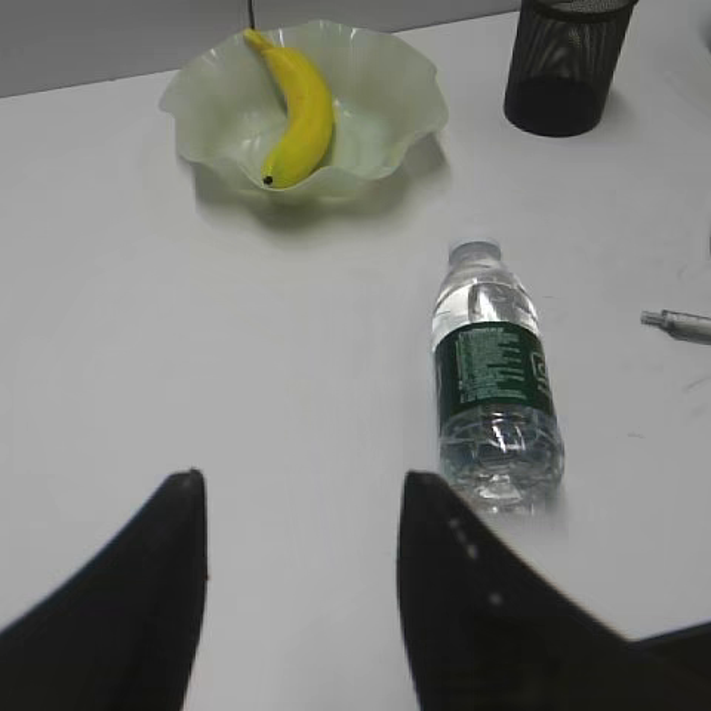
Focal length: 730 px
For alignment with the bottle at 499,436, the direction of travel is right.
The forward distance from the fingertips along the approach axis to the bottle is 20.9 cm.
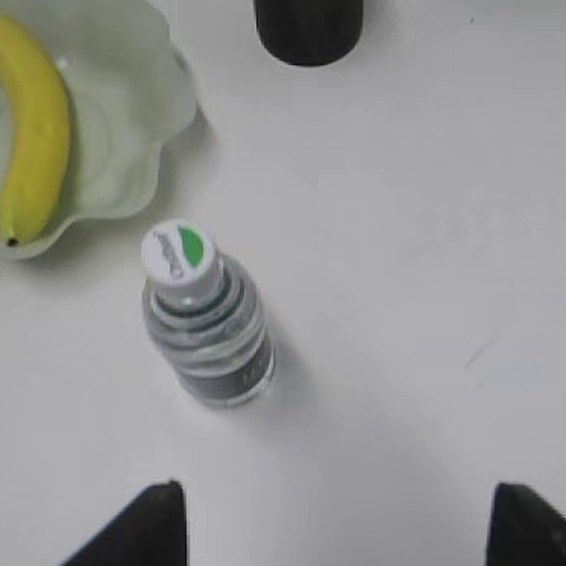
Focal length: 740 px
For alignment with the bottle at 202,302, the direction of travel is left.
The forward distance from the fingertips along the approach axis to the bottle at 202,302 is 21.1 cm.
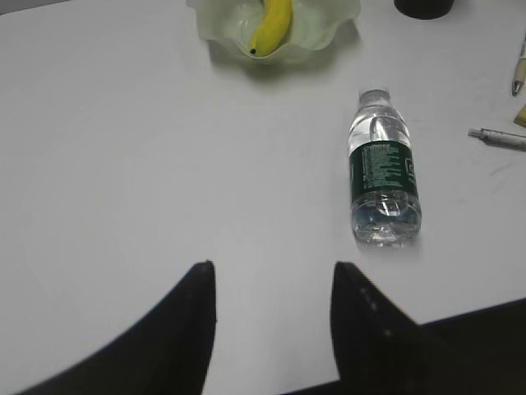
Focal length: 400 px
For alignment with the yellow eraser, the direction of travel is right.
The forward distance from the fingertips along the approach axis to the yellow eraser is 33.0 cm.
